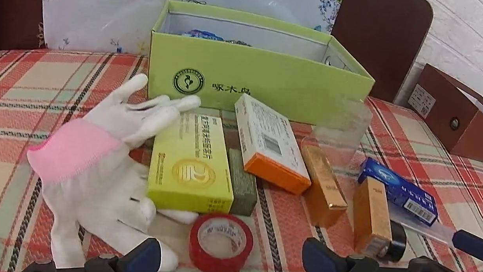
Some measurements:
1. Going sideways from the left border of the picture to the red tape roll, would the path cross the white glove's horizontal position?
yes
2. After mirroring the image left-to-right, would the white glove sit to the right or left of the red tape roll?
right
